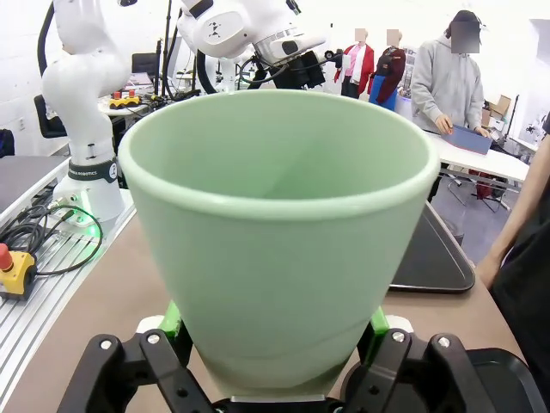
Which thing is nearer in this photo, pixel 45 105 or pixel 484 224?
pixel 45 105

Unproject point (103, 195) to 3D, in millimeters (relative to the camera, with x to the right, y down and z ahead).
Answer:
(-401, -42, 647)

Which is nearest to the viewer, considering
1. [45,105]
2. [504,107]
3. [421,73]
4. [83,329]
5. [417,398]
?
[417,398]

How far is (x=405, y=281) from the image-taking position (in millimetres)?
421

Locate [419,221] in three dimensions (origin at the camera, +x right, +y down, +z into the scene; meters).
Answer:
(0.292, 0.016, 0.587)

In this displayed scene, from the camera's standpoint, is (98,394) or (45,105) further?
(45,105)

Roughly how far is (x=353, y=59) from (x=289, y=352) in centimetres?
424.1

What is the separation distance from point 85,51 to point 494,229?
3200 mm

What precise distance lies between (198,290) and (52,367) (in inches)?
12.14

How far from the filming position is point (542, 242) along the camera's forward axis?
0.351 metres

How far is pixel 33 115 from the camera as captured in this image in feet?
7.508

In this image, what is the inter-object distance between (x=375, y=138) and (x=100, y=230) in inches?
26.80

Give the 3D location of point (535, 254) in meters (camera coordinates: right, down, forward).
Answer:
(0.406, 0.063, 0.361)

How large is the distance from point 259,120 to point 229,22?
459 millimetres

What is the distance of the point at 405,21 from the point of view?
3187 millimetres

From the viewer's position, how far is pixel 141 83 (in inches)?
87.11

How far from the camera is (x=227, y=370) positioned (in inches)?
3.77

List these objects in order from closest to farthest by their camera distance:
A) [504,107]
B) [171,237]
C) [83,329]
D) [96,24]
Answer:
[171,237] < [83,329] < [96,24] < [504,107]

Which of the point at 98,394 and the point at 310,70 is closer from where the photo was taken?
the point at 98,394

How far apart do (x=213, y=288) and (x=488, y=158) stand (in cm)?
168.7

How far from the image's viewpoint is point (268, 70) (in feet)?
1.772

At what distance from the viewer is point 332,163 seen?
11.7 cm

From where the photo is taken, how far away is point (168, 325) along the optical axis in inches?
4.07
